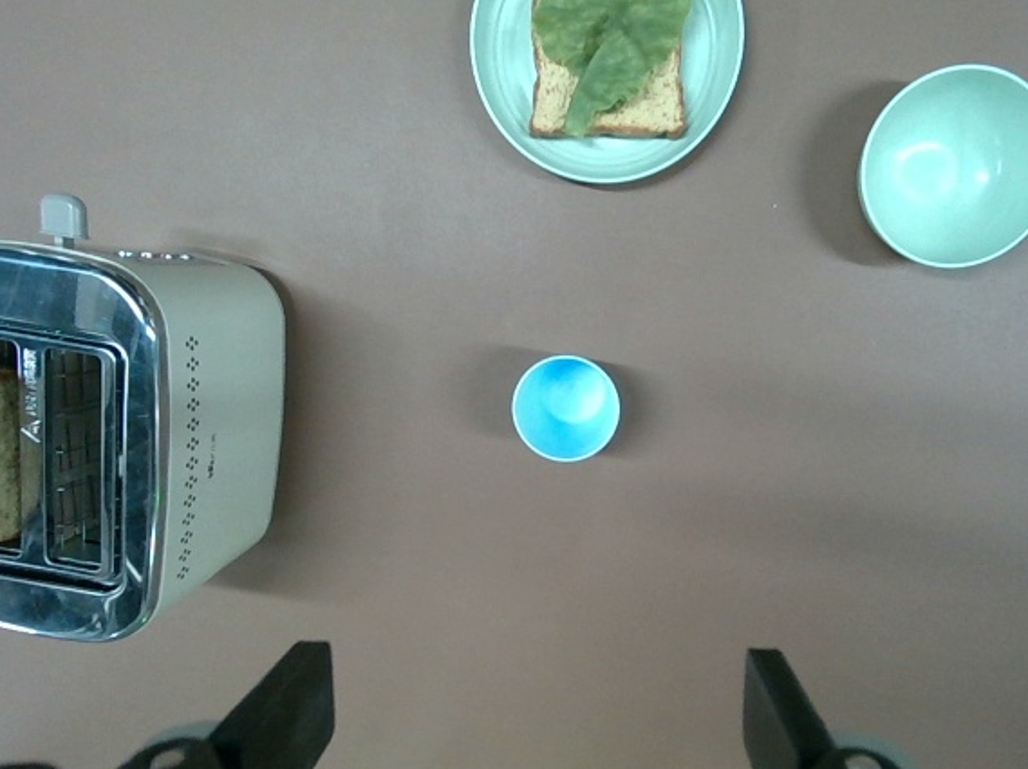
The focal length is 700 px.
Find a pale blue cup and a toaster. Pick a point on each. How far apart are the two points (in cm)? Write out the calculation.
Pale blue cup: at (564, 408), depth ~ 57.9 cm
Toaster: at (141, 358), depth ~ 40.9 cm
Offset across the image ~ 24.6 cm
Depth offset = 57.9 - 40.9 = 17.0 cm
Straight-line distance = sqrt(offset across the image**2 + depth offset**2) = sqrt(24.6**2 + 17.0**2) = 29.9 cm
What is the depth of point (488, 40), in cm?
51.5
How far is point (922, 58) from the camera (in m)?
0.519
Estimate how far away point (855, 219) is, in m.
0.544
